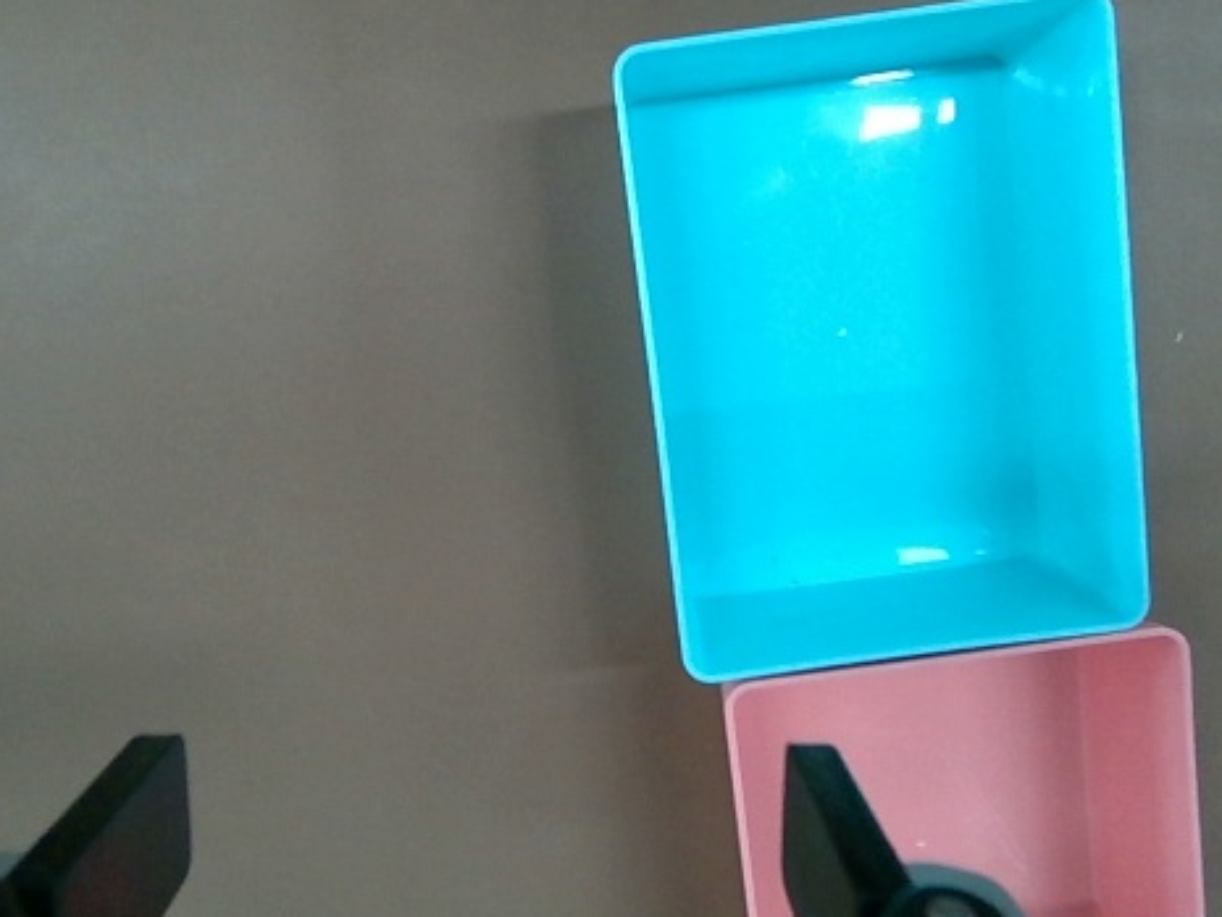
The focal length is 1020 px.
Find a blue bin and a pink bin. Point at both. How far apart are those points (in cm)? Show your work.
Blue bin: at (879, 201), depth ≈ 58.2 cm
Pink bin: at (1031, 765), depth ≈ 61.8 cm
Difference in the image plane ≈ 35.4 cm
Depth difference = 61.8 − 58.2 = 3.6 cm
Straight-line distance = √(difference in the image plane² + depth difference²) = √(35.4² + 3.6²) = 35.6 cm
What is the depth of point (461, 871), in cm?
63.4
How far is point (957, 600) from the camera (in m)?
0.560
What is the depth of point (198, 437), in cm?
60.2
